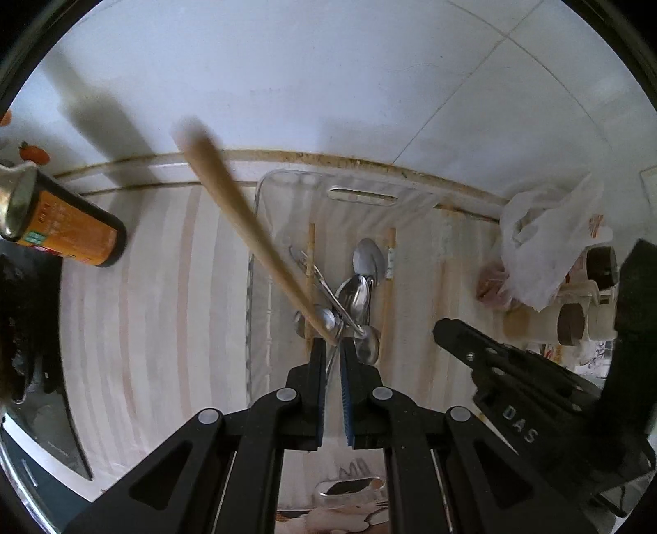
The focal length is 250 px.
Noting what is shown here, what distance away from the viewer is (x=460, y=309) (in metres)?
0.295

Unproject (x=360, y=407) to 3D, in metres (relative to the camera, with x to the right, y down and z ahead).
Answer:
(0.010, 0.041, 0.074)

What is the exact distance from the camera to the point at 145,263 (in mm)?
228

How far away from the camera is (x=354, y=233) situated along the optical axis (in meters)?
0.276

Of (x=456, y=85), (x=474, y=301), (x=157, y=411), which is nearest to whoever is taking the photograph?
(x=456, y=85)

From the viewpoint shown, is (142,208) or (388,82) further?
(142,208)

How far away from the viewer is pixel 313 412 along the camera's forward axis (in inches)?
2.85

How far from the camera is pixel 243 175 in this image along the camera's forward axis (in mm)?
246

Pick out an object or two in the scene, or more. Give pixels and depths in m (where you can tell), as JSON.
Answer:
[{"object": "striped counter", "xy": [156, 312], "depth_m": 0.227}, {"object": "clear plastic tray", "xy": [288, 181]}, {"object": "plain wooden chopstick", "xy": [246, 230]}, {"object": "white plastic bag", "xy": [550, 238]}, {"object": "orange label", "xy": [62, 230]}]

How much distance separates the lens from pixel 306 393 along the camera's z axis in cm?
8.1

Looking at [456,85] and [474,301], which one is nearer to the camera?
[456,85]

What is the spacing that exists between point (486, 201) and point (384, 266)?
0.548 ft

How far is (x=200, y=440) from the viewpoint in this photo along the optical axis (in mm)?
52

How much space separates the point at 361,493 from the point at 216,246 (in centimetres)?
36.3

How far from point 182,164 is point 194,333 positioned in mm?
180

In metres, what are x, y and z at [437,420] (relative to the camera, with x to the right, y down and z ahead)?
(0.034, 0.045, 0.066)

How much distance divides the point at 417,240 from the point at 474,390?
0.751 feet

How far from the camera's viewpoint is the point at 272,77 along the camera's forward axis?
127 mm
